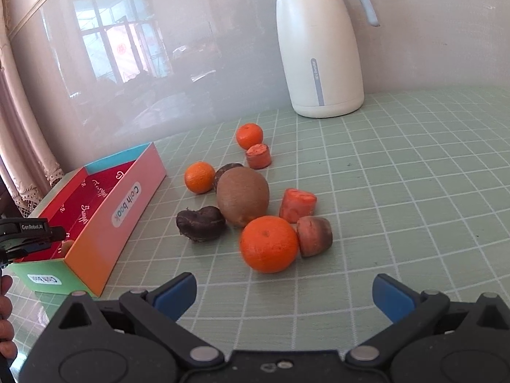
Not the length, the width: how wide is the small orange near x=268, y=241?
0.042 m
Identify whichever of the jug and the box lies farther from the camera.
the jug
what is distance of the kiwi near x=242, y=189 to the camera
0.236 m
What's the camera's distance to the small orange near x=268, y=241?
0.186 m
